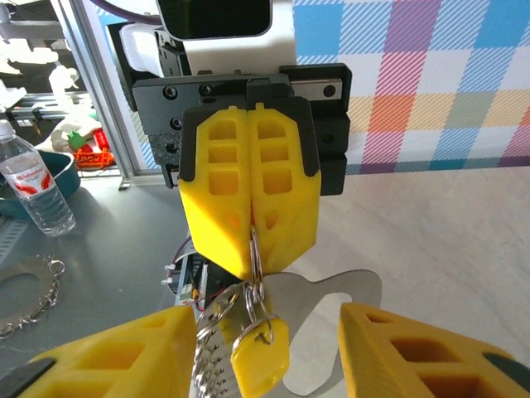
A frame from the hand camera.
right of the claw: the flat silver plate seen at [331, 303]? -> Yes.
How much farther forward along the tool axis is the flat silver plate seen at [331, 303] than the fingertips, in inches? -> About 12 inches.
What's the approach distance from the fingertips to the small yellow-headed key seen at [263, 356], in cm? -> About 1 centimetre.
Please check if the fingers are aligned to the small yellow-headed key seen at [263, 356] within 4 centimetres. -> Yes.
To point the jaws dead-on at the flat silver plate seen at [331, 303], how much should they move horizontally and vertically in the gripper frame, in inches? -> Move 4 inches to the right and 12 inches down.
